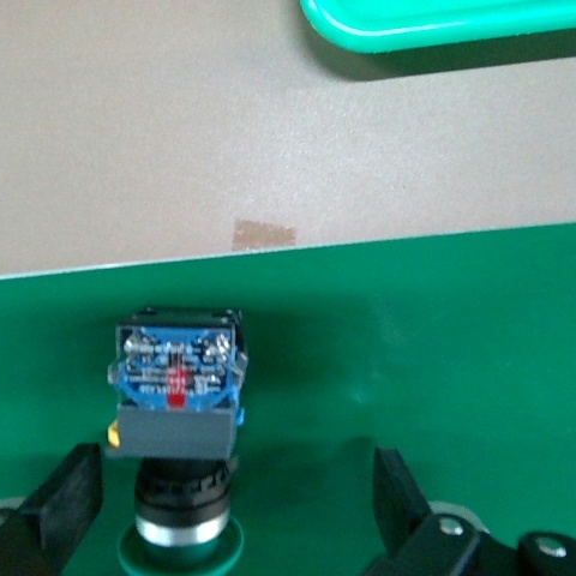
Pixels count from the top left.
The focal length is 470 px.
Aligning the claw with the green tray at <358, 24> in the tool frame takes 46 millimeters to the right and 164 millimeters up.
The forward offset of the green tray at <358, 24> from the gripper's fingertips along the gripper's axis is 42 millimeters.
